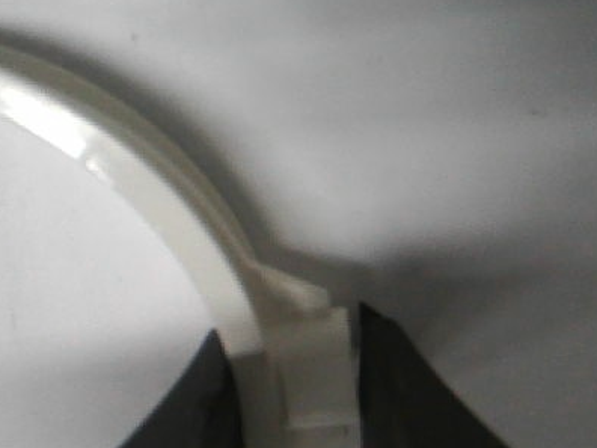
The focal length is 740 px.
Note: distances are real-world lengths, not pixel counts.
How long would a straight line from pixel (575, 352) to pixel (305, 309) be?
about 51 mm

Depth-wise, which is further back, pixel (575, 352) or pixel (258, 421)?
pixel (575, 352)

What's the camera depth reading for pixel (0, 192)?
about 128 mm

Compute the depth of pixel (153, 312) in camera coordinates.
about 132 mm

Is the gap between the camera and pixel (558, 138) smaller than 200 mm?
yes

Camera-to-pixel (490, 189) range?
about 125 mm

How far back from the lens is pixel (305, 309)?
about 113 mm

